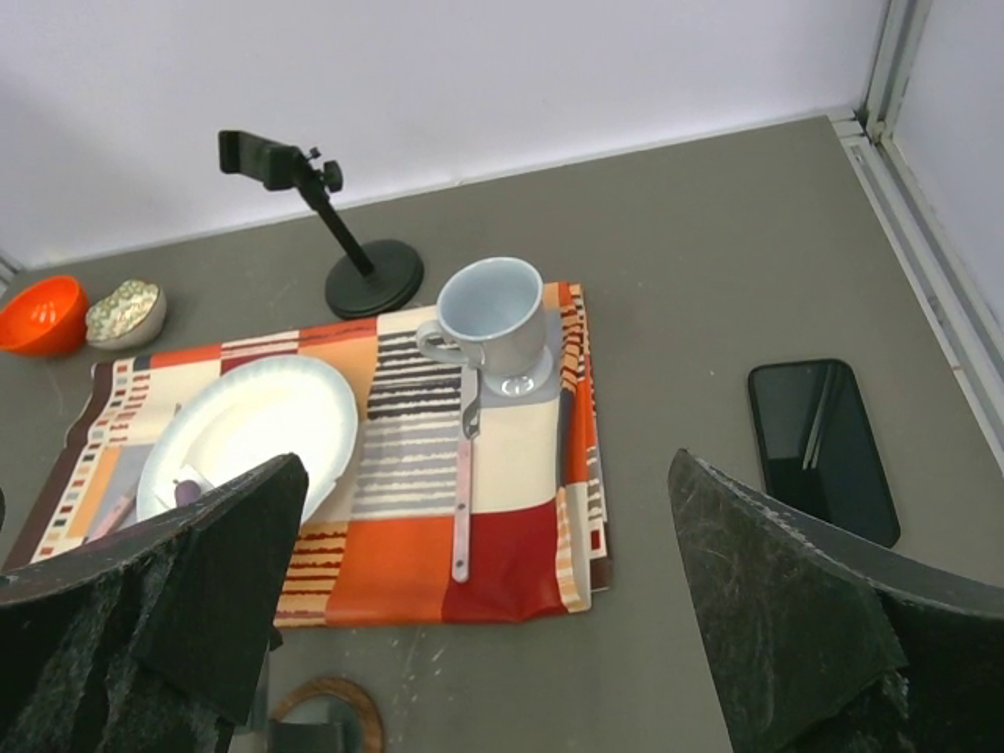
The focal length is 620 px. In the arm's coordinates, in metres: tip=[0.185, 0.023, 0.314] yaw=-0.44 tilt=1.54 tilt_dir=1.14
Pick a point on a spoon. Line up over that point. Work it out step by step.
Spoon: pixel (465, 494)
Where the gripper would land: (617, 707)
Offset right in the image ≈ -0.101 m
Offset up in the image ≈ 0.157 m
Image right, in the arm's axes = (cos(yaw), sin(yaw)) = (cos(-0.44), sin(-0.44)) = (0.905, -0.426)
Image up, in the arm's axes = (-sin(yaw), cos(yaw)) = (0.426, 0.905)
Move = offset right × image right + offset up × image up = -0.101 × (0.905, -0.426) + 0.157 × (0.426, 0.905) = (-0.025, 0.185) m
New position = tip + move = (0.185, 0.023) + (-0.025, 0.185) = (0.160, 0.208) m
Distance to move = √((-0.025)² + 0.185²) = 0.187 m
Lined up already (within 0.02 m)? 0.187 ≥ 0.02, so no
